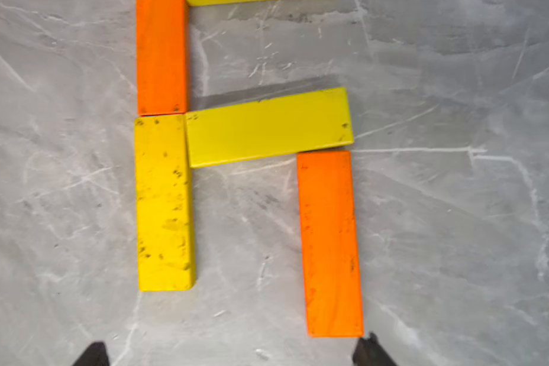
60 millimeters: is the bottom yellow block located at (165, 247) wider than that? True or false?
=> False.
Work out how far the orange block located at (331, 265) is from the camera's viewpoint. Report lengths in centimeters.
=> Around 20.9 centimeters.
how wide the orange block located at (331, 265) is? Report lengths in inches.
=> Around 1.1 inches.
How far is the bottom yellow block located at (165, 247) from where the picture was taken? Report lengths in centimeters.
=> Around 22.0 centimeters.
